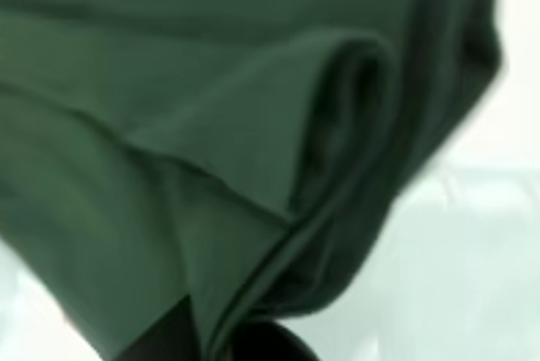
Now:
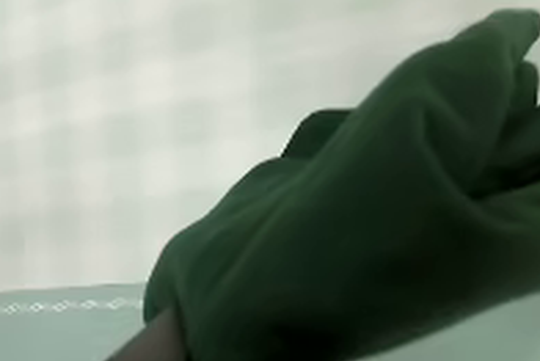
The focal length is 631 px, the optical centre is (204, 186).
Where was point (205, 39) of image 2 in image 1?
out of view
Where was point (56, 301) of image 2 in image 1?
out of view
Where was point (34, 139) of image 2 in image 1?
out of view
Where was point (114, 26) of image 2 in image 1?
out of view
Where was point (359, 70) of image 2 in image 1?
out of view
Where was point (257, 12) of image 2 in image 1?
out of view
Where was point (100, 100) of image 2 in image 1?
out of view
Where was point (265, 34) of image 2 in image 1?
out of view
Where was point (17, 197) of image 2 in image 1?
out of view
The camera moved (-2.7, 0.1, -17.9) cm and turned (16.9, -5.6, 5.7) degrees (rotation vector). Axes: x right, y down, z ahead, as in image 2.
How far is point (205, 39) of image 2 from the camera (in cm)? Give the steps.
In image 1: out of view, so can't triangulate
Estimated depth ~ 54.8 cm
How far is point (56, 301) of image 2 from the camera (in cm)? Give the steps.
In image 1: out of view, so can't triangulate
Estimated depth ~ 64.3 cm
